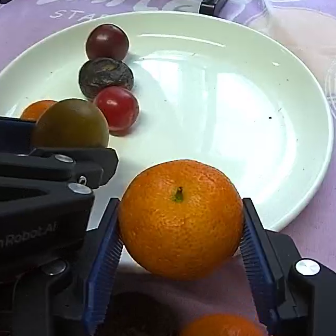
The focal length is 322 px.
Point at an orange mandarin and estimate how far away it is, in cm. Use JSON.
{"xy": [180, 218], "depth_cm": 9.3}
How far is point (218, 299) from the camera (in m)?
0.152
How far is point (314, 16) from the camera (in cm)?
35.4
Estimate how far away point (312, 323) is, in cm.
5.4
